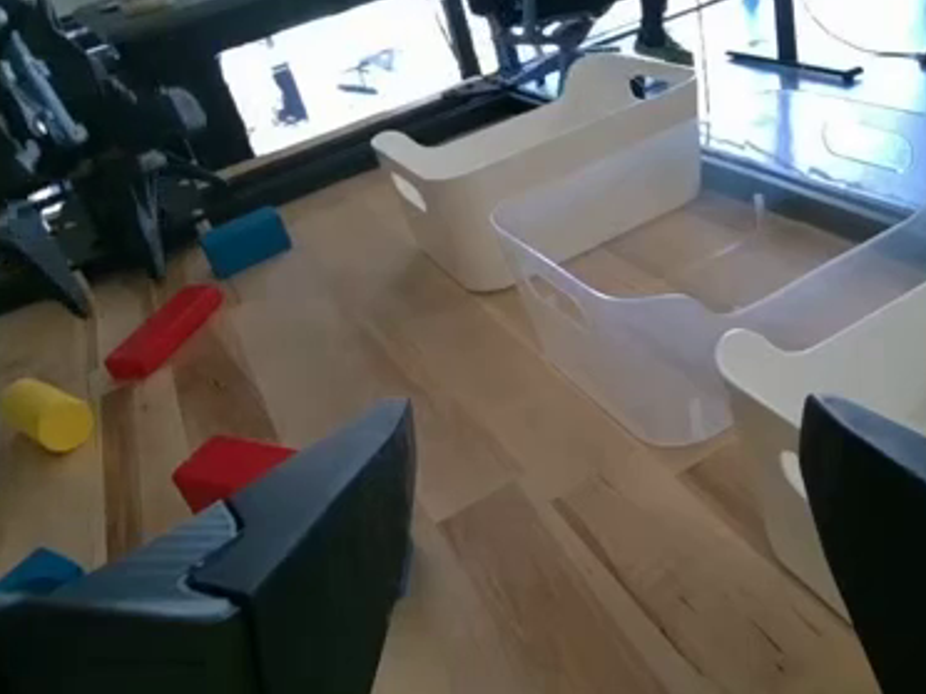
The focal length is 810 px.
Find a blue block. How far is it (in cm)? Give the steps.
Position in the image: (245, 240)
Opposite edges: (208, 258), (283, 223)
Size in pixels = √((283 - 208)² + (258 - 223)²) = 83 px
Physical size ≈ 6.1 cm
Depth = focal length · physical size / size in pixels = 810 · 6.1 / 83 = 59.5 cm
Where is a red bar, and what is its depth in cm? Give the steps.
Position in the image: (185, 312)
Opposite edges: (116, 377), (211, 287)
Size in pixels = √((211 - 116)² + (377 - 287)²) = 131 px
Physical size ≈ 8.9 cm
Depth = focal length · physical size / size in pixels = 810 · 8.9 / 131 = 55.0 cm
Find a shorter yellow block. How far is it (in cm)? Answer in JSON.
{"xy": [46, 414], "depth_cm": 44.3}
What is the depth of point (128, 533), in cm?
37.5
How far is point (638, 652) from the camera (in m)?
0.262
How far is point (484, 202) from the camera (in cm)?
46.5
